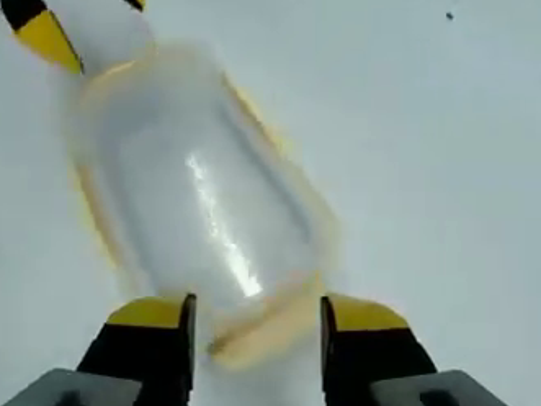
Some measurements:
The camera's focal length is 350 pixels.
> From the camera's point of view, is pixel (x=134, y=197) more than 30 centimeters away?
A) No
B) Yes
A) No
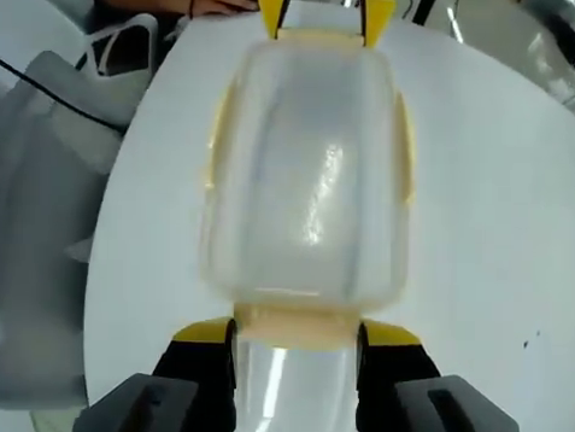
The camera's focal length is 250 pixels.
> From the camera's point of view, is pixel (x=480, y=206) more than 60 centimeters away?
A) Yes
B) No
B) No
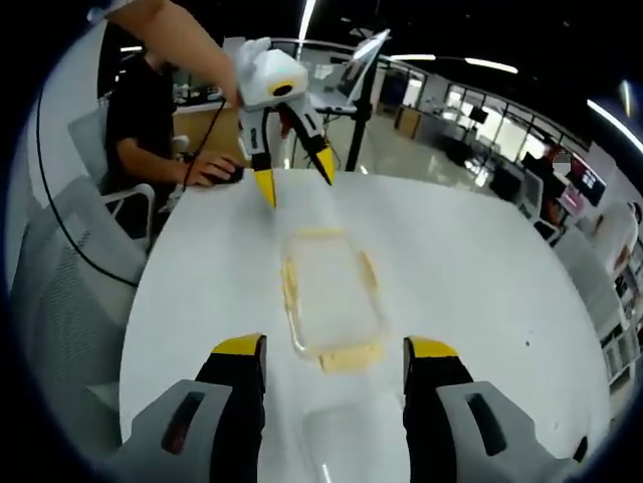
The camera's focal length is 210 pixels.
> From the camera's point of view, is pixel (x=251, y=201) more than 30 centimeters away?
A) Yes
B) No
A) Yes
